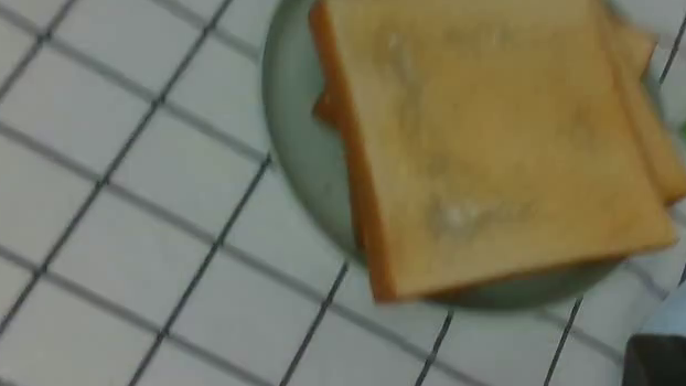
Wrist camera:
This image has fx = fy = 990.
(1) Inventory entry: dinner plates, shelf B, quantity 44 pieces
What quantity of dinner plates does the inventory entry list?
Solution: The entry lists 44 pieces.
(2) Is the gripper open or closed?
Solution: It's not possible to tell, because too little of the gripper is in view.
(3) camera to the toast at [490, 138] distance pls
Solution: About 37.5 centimetres
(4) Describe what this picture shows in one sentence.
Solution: Slices of bread are stacked on a round grey-green plate, which sits on a white surface with a grid of dark lines.
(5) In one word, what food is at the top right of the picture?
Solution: Bread
